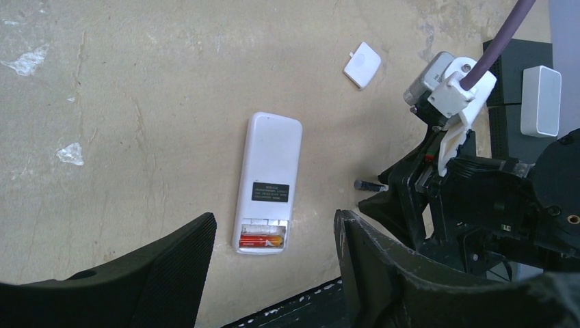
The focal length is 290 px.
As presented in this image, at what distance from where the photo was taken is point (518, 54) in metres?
0.457

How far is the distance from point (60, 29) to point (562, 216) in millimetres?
343

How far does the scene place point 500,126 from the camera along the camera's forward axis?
1.490 feet

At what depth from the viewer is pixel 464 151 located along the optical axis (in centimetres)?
23.3

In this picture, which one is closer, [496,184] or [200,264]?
[200,264]

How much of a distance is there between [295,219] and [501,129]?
370 millimetres

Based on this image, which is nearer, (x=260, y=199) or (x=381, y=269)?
(x=381, y=269)

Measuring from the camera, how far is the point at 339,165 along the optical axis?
33.5cm

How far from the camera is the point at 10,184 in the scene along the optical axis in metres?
0.206

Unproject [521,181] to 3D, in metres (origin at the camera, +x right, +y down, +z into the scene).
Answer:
(0.157, 0.010, 0.202)

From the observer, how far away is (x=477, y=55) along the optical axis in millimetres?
450

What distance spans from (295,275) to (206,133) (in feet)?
0.568

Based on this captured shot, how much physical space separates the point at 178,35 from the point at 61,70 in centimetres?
9.2

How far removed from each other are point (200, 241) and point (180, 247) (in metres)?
0.023

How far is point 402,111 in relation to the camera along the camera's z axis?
0.378m

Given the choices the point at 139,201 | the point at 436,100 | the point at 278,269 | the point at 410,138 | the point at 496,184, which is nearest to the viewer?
the point at 436,100

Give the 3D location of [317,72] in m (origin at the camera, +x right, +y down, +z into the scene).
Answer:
(0.024, -0.103, 0.320)

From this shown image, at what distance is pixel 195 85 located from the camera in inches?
10.32

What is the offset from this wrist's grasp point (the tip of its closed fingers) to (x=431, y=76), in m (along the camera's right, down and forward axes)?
(0.096, -0.082, 0.038)

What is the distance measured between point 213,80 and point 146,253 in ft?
0.689

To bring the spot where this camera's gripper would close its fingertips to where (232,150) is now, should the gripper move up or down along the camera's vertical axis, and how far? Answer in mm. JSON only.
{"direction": "up", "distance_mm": 39}

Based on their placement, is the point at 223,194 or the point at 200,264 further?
the point at 223,194

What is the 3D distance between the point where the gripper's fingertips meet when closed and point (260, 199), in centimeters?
12.7

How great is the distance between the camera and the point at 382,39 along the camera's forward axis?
362 mm

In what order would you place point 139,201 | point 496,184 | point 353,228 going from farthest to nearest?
point 139,201 → point 496,184 → point 353,228

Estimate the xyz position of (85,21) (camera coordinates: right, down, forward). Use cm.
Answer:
(-16.2, -11.2, 22.4)

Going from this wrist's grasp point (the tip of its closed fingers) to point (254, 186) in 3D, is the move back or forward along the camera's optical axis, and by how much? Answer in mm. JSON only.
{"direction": "forward", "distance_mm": 122}
